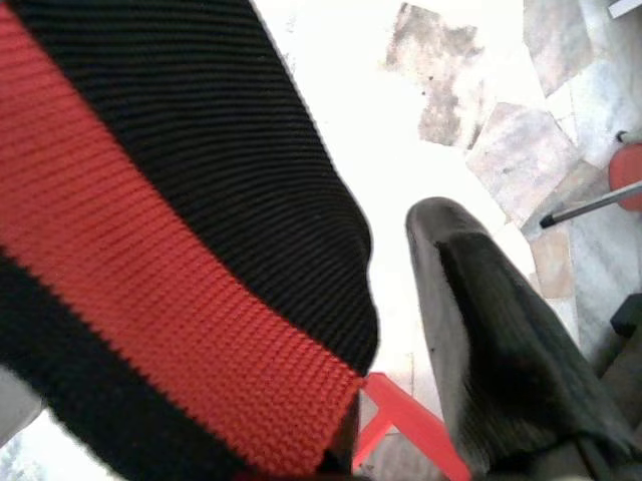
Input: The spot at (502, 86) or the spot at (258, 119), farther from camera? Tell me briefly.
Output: The spot at (502, 86).
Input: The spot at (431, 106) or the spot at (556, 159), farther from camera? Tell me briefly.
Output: The spot at (556, 159).
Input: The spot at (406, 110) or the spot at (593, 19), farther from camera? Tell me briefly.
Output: The spot at (593, 19).
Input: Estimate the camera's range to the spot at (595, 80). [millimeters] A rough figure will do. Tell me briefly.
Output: About 1087 mm.
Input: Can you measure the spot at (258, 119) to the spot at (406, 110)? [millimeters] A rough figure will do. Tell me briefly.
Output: Straight line: 833 mm.
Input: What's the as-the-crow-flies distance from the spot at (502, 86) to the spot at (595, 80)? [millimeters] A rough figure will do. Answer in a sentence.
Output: My estimate is 341 mm.
